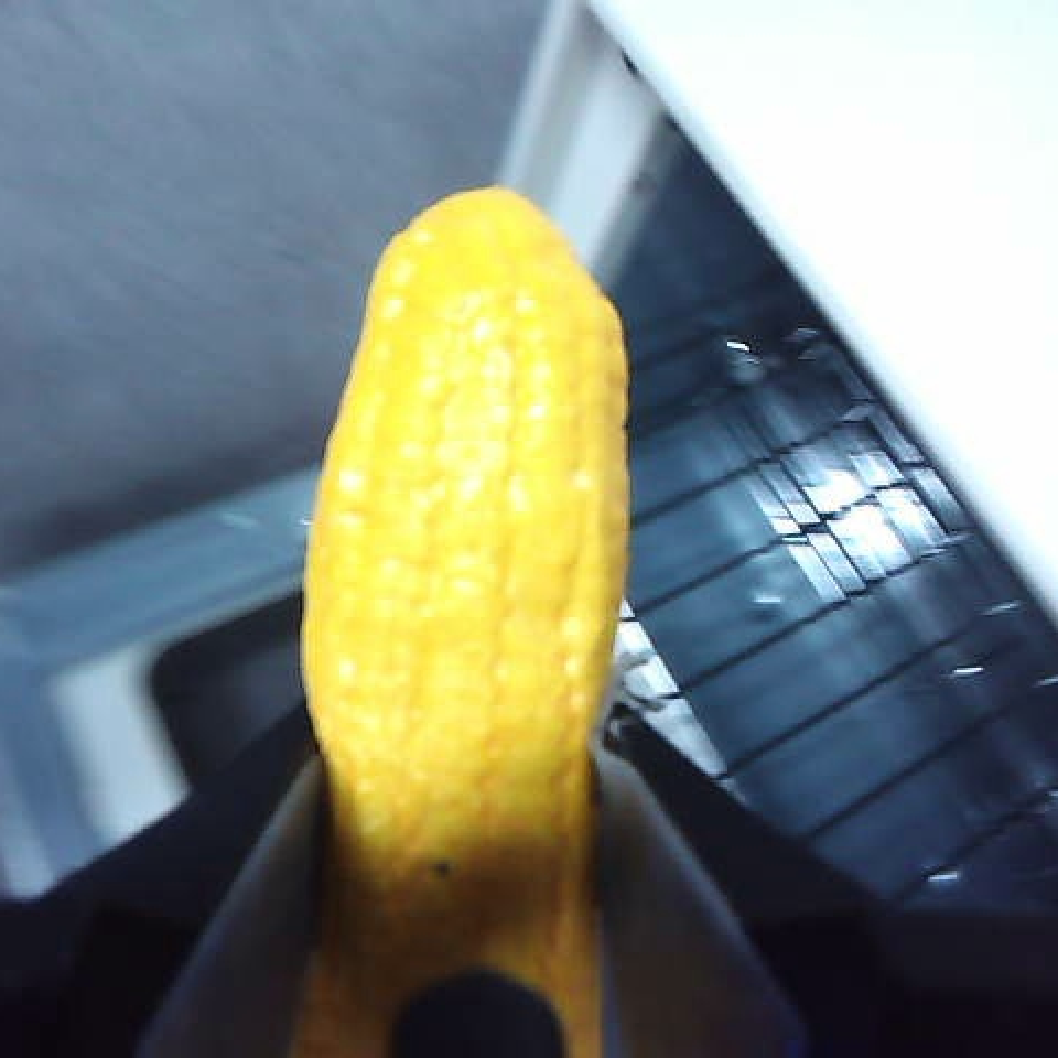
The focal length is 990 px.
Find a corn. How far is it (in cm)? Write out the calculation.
Pixel: (468, 541)
Edge pixels: (443, 978), (485, 190)
Apparent size = √((485 − 443)² + (978 − 190)²) = 789 px
True size ≈ 8.6 cm
Distance from the camera = focal length × true size ÷ apparent size = 990 × 8.6 ÷ 789 = 10.8 cm
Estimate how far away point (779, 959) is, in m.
0.071
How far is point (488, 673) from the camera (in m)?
0.101
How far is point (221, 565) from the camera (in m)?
0.297
